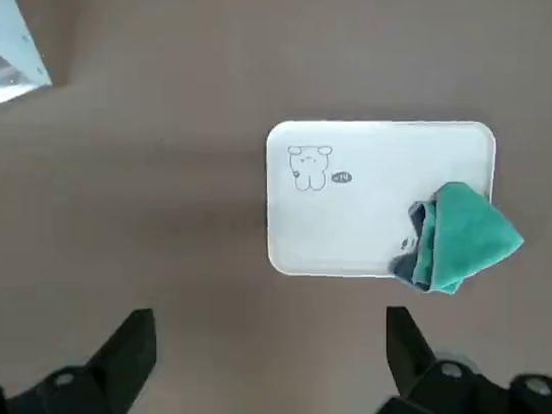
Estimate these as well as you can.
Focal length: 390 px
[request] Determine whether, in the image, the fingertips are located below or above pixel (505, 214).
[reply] Below
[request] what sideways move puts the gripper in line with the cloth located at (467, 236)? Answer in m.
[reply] Right by 0.231 m
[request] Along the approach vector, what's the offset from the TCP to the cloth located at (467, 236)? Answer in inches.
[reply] Around 13.7 in
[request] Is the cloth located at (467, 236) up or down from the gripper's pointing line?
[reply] Down
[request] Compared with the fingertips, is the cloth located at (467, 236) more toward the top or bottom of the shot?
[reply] Top
